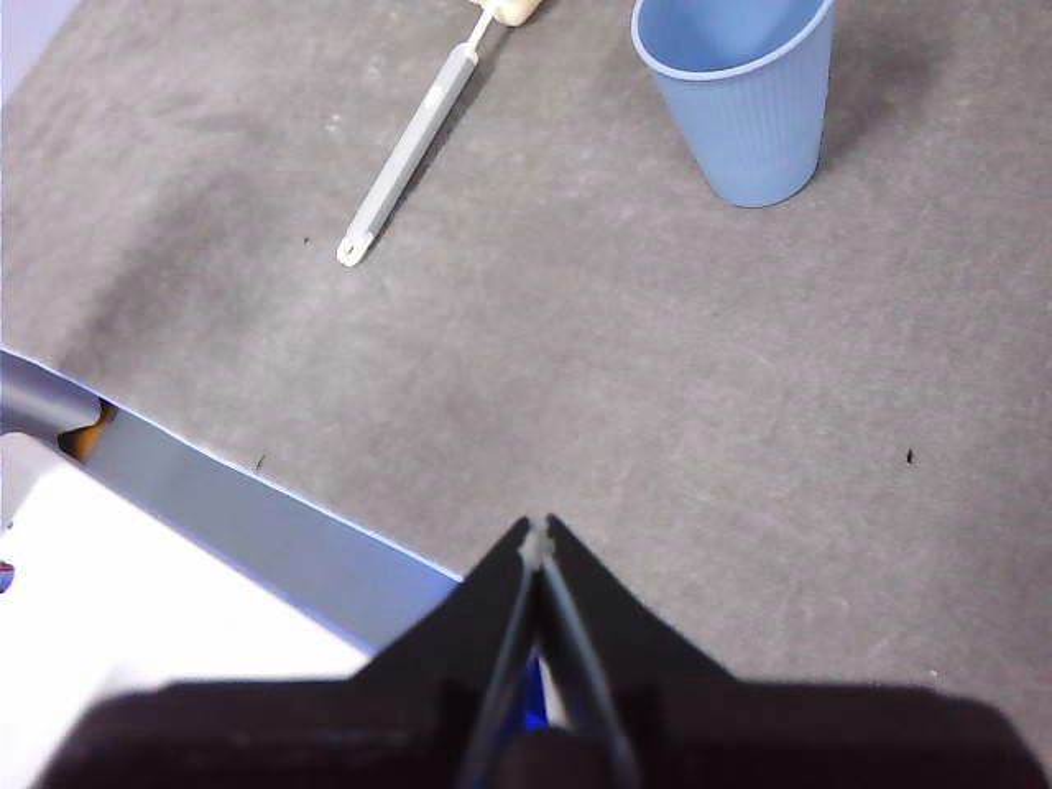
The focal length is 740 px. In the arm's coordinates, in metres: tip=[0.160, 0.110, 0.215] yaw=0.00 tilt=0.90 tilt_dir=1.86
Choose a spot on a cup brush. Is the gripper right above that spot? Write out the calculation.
Cup brush: pixel (413, 148)
Where the gripper would land: (705, 673)
Gap right in the picture ≈ -0.153 m
Gap up in the picture ≈ 0.323 m
Picture right, in the arm's axes = (cos(yaw), sin(yaw)) = (cos(0.00), sin(0.00)) = (1.000, 0.000)
Picture up, in the arm's axes = (-sin(yaw), cos(yaw)) = (0.000, 1.000)
Move = gap right × picture right + gap up × picture up = -0.153 × (1.000, 0.000) + 0.323 × (0.000, 1.000) = (-0.153, 0.323) m
Target = tip + move = (0.160, 0.110) + (-0.153, 0.323) = (0.007, 0.433) m
Length of the move = √((-0.153)² + 0.323²) = 0.357 m
Lined up (within 0.02 m)? 0.357 ≥ 0.02, so no
